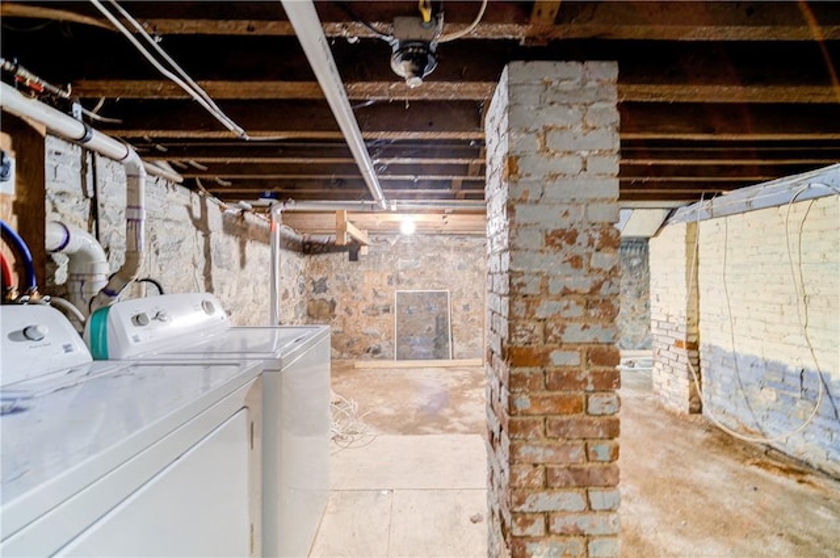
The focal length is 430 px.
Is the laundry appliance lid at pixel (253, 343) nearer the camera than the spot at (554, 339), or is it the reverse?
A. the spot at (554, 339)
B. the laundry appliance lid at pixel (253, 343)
A
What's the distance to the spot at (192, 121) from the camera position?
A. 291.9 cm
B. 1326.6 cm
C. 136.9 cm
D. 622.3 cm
C
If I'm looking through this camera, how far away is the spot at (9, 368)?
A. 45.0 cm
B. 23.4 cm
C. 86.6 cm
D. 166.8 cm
C
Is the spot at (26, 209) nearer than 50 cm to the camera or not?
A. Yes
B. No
B
